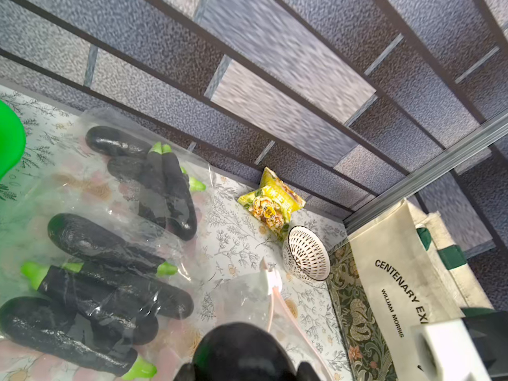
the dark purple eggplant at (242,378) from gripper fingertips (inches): 0.5
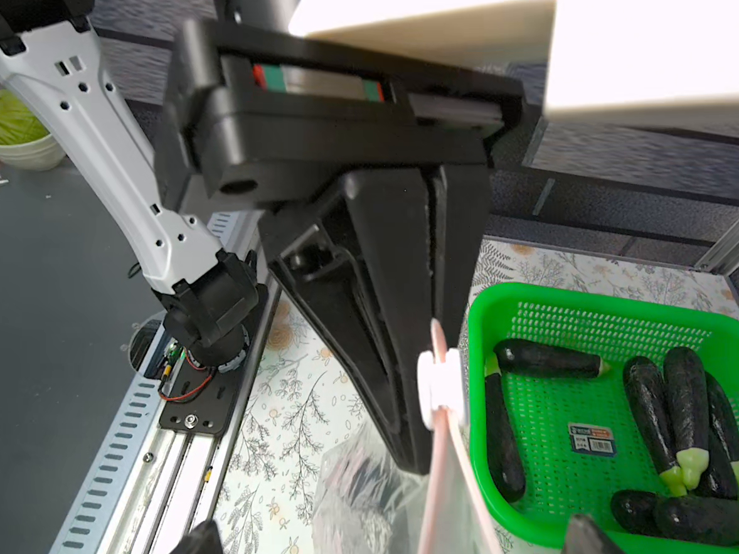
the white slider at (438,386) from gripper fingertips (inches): 1.4
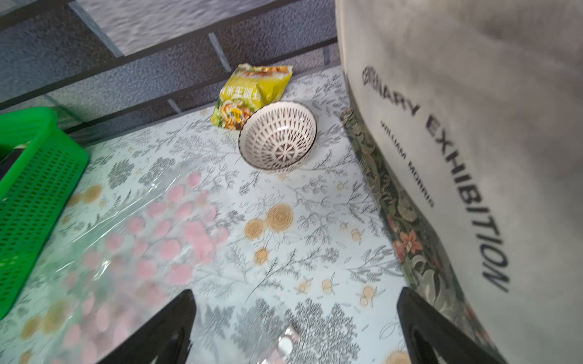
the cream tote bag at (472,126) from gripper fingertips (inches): 4.3
